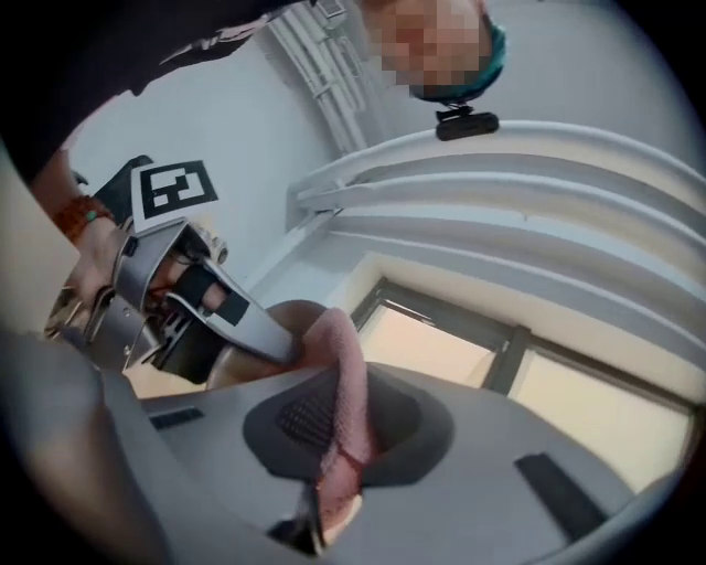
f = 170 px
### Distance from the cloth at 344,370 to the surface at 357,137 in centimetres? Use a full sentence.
distance from the surface at 357,137 to the cloth at 344,370 is roughly 200.6 cm

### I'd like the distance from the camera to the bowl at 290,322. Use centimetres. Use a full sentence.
From where the picture was taken, the bowl at 290,322 is about 13.5 cm away.

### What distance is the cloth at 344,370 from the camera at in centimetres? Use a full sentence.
The camera is separated from the cloth at 344,370 by 8.9 cm.

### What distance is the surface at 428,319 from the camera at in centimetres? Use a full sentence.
The z-distance from the camera to the surface at 428,319 is 86.8 cm.

